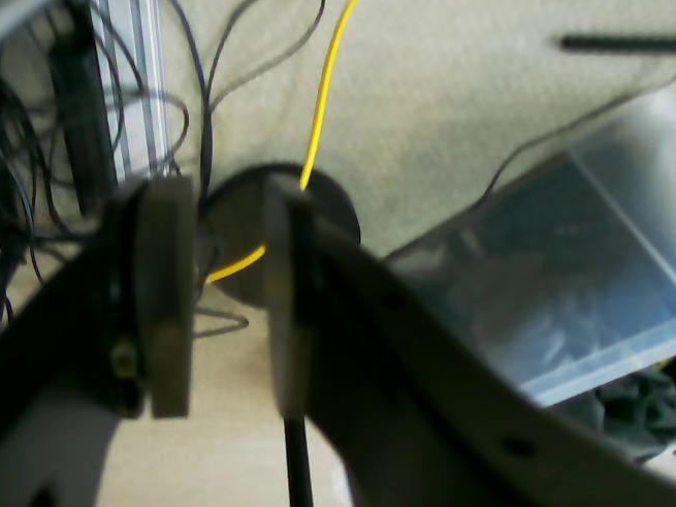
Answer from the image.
The picture puts the point at 625,99 at a depth of 71cm.
Comparing the point at 199,80 with the point at 187,445, the object at greater depth is the point at 187,445.
Seen from the camera, the point at 310,280 lies at a depth of 9cm.
The segment joining the point at 232,329 and the point at 539,362 has a length of 43cm.
Between the point at 539,362 and the point at 232,329, the nearer to the camera turns out to be the point at 539,362.
From the viewpoint of this photo, the point at 181,39 is 58cm away.
